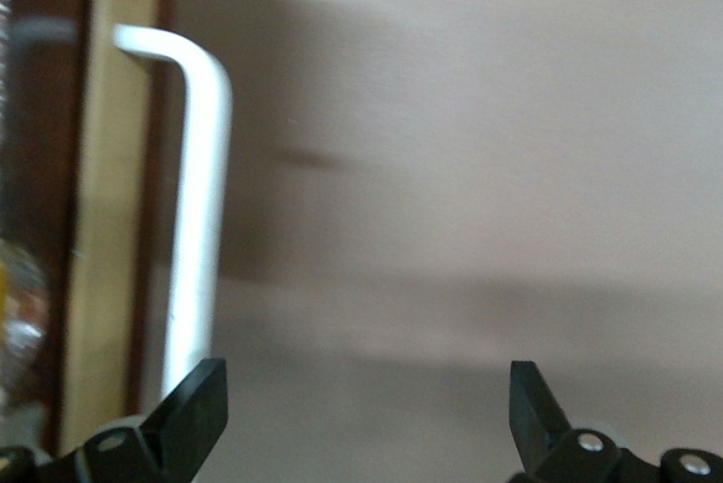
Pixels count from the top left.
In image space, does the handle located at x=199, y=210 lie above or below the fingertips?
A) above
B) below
A) above
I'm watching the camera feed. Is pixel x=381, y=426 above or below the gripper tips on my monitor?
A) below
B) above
A) below
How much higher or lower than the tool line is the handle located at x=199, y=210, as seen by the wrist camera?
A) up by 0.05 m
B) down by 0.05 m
A) up by 0.05 m
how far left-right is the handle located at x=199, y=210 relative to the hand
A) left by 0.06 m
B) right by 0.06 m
A) left by 0.06 m
